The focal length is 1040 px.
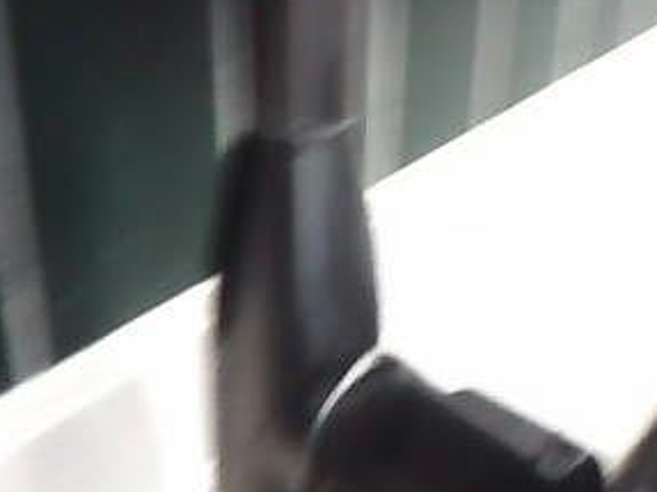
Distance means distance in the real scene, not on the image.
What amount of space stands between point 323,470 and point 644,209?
33.7 cm

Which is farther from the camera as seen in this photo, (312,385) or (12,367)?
(12,367)

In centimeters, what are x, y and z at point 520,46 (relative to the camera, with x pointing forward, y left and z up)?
(45.7, -8.5, 8.8)

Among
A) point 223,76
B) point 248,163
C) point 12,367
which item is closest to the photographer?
point 248,163

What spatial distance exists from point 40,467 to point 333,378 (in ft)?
0.305

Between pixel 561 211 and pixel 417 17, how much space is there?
15.9cm

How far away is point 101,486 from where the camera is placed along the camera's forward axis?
288 mm

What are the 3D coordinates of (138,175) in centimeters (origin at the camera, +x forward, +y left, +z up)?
(29.5, 5.2, 1.9)

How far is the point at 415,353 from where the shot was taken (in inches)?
15.38

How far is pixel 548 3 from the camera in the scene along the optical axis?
1.524ft

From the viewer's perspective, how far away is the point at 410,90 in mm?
395

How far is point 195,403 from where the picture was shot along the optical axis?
0.311 meters

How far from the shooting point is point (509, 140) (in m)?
0.453

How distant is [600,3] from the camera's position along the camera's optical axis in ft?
1.675

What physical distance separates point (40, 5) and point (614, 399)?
0.230 m

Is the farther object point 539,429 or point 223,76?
point 223,76

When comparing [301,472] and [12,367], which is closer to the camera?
[301,472]

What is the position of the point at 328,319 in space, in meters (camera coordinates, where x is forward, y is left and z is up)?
(0.214, 0.000, -0.015)

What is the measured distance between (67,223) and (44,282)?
16 mm

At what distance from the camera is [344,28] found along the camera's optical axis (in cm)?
19.2

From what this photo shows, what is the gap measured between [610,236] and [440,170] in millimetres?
109

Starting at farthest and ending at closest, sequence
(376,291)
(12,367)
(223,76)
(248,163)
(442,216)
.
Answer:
(442,216), (223,76), (12,367), (376,291), (248,163)

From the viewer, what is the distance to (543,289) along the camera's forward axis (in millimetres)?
434
